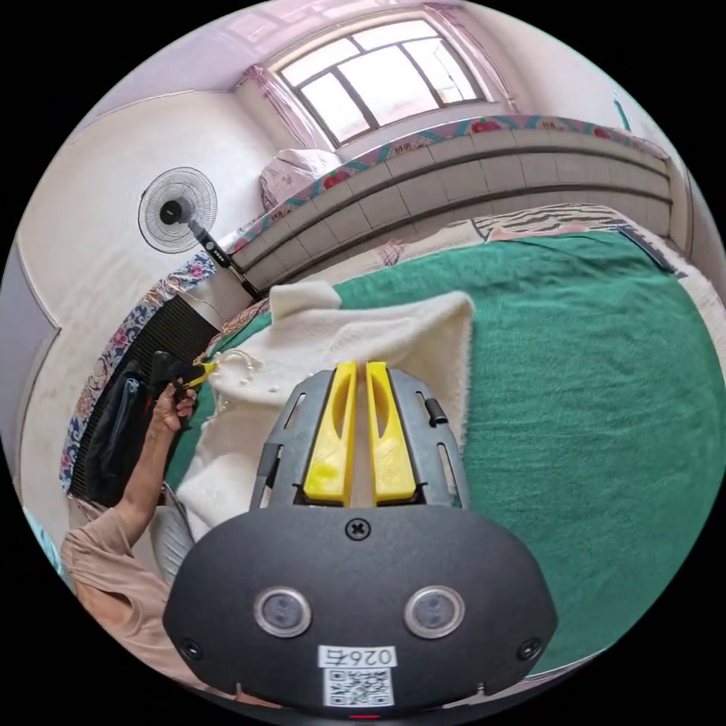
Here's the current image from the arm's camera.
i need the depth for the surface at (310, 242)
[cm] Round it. 128 cm.
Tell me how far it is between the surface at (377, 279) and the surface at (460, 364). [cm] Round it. 38 cm.
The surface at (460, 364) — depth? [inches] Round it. 11 in.
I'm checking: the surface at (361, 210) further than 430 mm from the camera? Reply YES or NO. YES.
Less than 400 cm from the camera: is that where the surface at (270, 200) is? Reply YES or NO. YES.
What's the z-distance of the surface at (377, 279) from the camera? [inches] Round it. 22 in.
